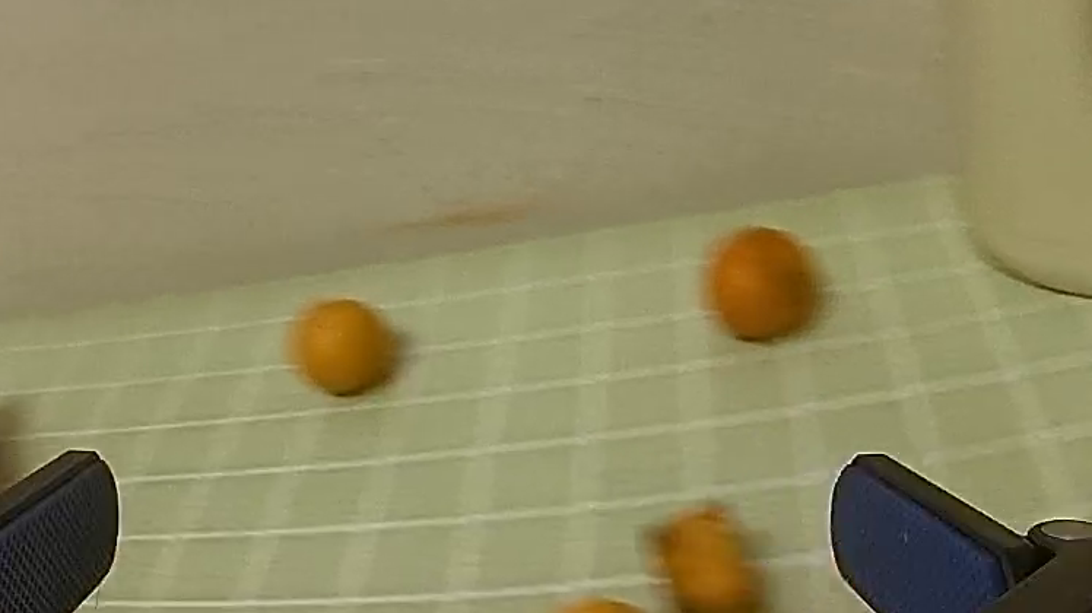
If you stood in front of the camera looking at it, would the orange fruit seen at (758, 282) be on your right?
no
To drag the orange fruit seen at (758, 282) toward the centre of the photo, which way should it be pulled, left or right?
left
